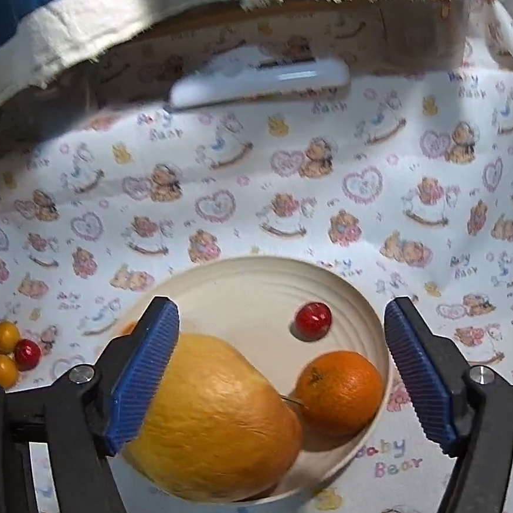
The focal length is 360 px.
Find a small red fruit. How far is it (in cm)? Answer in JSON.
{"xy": [312, 320], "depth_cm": 23.5}
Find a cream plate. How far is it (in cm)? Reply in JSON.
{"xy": [244, 299], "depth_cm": 27.5}
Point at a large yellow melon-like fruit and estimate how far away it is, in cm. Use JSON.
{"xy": [218, 435], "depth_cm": 11.5}
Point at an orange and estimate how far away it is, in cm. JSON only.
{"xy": [339, 390], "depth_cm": 16.2}
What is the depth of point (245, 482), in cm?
11.3
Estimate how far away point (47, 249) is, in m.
0.320
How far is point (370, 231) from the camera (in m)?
0.323
